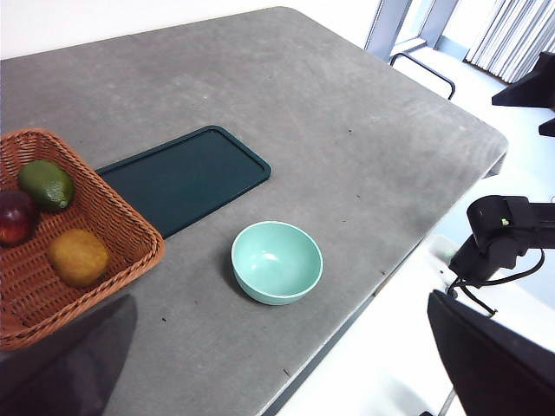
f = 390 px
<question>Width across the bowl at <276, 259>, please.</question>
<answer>About 12.0 centimetres.</answer>
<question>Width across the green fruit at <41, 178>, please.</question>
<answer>About 5.0 centimetres.</answer>
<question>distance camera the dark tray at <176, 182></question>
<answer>About 62.8 centimetres.</answer>
